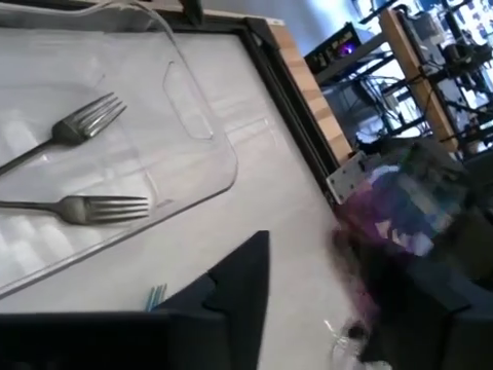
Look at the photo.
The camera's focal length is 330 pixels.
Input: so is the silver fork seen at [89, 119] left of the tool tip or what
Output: Yes.
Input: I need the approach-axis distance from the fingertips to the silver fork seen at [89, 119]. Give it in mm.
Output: 273 millimetres or so.
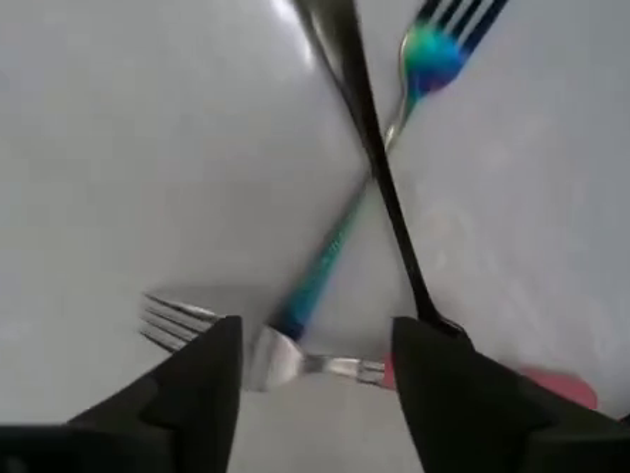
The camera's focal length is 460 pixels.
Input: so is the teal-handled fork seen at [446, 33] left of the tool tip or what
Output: No.
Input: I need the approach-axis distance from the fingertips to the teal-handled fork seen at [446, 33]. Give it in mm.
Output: 79 millimetres or so.
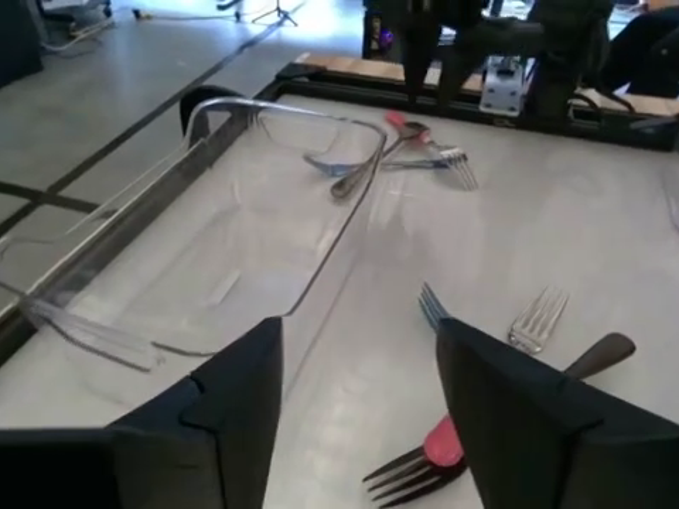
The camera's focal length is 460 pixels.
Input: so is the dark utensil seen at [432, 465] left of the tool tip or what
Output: No.
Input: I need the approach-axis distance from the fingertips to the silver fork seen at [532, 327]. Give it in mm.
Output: 235 millimetres or so.
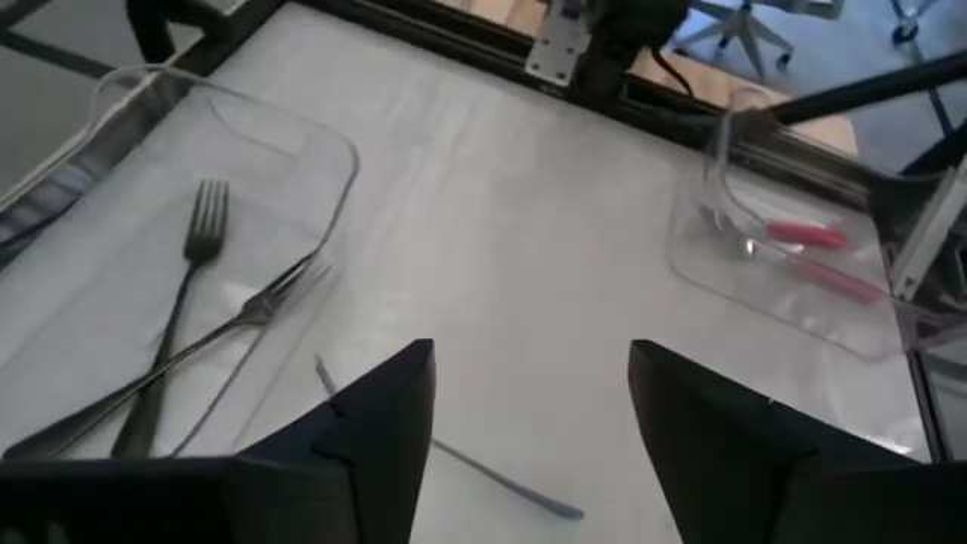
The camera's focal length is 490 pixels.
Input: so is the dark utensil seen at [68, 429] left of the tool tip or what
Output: Yes.
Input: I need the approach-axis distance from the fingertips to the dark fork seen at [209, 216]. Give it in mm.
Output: 299 millimetres or so.
